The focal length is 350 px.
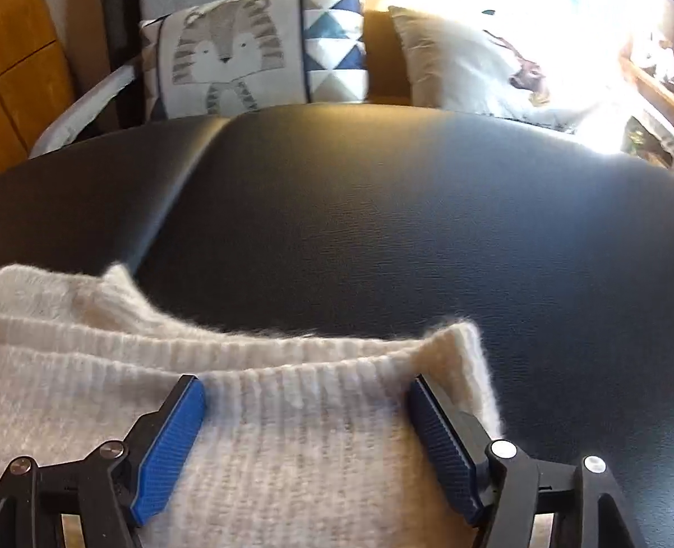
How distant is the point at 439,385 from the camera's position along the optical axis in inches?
4.33

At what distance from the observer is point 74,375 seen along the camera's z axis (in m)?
0.11

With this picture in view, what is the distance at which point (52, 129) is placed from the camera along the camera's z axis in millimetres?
439

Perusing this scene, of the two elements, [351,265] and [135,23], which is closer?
[351,265]

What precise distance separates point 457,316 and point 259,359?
0.306 ft

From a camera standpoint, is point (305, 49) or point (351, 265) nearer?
point (351, 265)

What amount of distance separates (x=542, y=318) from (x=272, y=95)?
0.64 m

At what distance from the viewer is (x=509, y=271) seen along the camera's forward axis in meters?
0.17

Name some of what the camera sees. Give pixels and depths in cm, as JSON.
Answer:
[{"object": "black leather cushion", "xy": [424, 230], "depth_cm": 19.3}, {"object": "tiger pillow", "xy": [250, 56], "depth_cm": 57.2}]

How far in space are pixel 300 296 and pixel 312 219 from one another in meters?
0.06

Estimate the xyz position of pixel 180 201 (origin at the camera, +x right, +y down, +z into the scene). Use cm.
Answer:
(-11.1, -5.3, 22.4)

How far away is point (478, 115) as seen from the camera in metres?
0.29

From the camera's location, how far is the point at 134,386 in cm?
11.7

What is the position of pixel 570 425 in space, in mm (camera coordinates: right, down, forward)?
(108, 66, 119)

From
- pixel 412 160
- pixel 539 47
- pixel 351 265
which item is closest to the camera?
pixel 351 265

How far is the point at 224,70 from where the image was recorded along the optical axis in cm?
58.7

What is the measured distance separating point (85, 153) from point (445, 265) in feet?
1.27

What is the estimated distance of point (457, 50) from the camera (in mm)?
523
